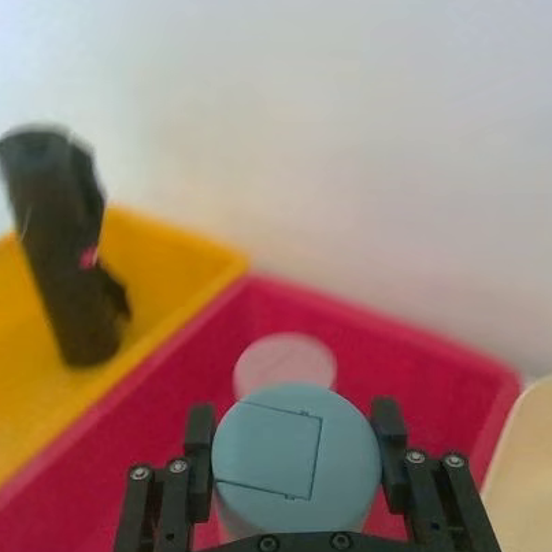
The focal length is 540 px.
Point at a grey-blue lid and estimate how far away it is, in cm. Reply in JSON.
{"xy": [295, 449], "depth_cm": 15.3}
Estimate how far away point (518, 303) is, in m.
0.351
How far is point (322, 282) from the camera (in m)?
0.433
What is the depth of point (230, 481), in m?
0.149
